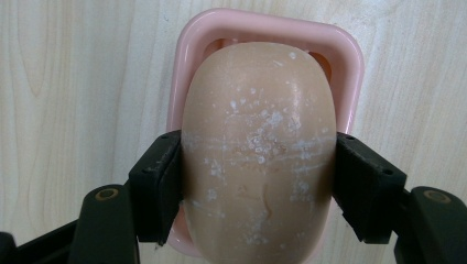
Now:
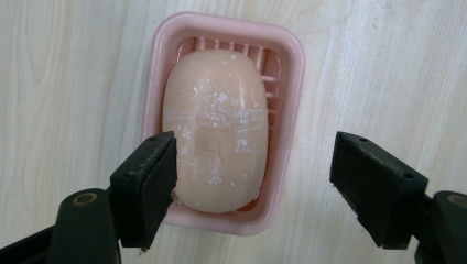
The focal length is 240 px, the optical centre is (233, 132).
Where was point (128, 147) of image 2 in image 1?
hidden
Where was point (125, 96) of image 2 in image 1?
[138, 108]
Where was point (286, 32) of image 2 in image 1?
[339, 30]
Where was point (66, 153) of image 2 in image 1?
[74, 175]
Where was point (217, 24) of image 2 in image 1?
[253, 23]
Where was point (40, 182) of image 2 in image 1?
[46, 207]
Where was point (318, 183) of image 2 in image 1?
hidden
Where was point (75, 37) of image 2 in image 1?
[75, 42]
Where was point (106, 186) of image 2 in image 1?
hidden
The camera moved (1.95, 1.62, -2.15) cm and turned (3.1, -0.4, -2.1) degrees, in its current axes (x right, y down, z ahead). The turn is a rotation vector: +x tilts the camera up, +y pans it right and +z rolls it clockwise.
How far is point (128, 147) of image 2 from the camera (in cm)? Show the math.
Match in image 1: hidden, so can't triangulate
Estimated depth ≈ 16.7 cm
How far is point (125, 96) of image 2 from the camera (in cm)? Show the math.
Match in image 1: (138, 108)
Lens distortion: small
Without the rotation = (138, 108) rotated by (-3.1, 0.4, 2.1) degrees = (141, 118)
Disparity in y = 118 - 96 = 22 px
Pixels from centre = 118 - 132 = -14 px
Depth = (focal length * move down - pixels from centre * move ahead) / disparity = (240 * 1.62 - (-14) * (-2.15)) / 22 = (388.8 - 30.1) / 22 = 358.7 / 22 = 16.3 cm
